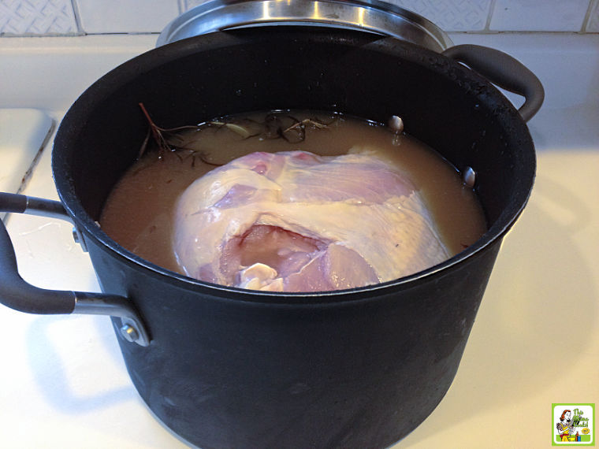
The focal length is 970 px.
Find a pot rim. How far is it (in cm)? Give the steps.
Pixel: (261, 295)
Opposite edges: (56, 180), (521, 212)
Size in the image = √((521 - 56)² + (212 - 180)²) = 466 px
Actual size ≈ 23.6 cm
Depth = focal length · actual size / size in the image = 970 · 23.6 / 466 = 49.1 cm
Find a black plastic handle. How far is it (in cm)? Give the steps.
Pixel: (502, 74)
Opposite edges: (456, 45), (542, 101)
Size in the image = √((542 - 456)² + (101 - 45)²) = 103 px
Actual size ≈ 6.7 cm
Depth = focal length · actual size / size in the image = 970 · 6.7 / 103 = 63.1 cm
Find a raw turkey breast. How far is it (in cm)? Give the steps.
Pixel: (303, 224)
Opposite edges: (176, 224), (433, 224)
Size in the image = 433 - 176 = 257 px
Actual size ≈ 15.7 cm
Depth = focal length · actual size / size in the image = 970 · 15.7 / 257 = 59.3 cm
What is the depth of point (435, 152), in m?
0.695
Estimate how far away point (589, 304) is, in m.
0.674
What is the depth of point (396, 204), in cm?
61.3
